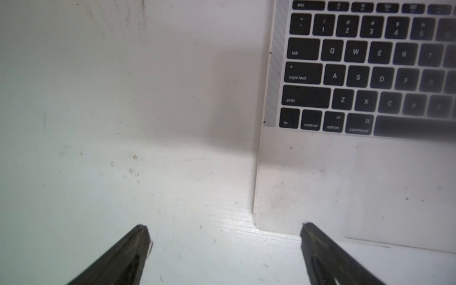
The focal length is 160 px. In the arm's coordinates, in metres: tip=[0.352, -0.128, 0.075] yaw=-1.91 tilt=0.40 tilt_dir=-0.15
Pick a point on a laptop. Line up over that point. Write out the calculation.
Laptop: pixel (357, 169)
Where the gripper would land: (231, 188)
Offset right in the image ~ 0.112 m
Offset up in the image ~ 0.023 m
Image right, in the arm's axes = (cos(yaw), sin(yaw)) = (cos(-1.91), sin(-1.91)) = (-0.333, -0.943)
Image up, in the arm's axes = (-sin(yaw), cos(yaw)) = (0.943, -0.333)
Move = offset right * image right + offset up * image up = 0.112 * (-0.333, -0.943) + 0.023 * (0.943, -0.333) = (-0.016, -0.113) m
Goal = tip + move = (0.352, -0.128) + (-0.016, -0.113) = (0.336, -0.241) m
Length of the move = sqrt((-0.016)**2 + (-0.113)**2) = 0.114 m
Lined up already (within 0.02 m)? 0.114 >= 0.02, so no
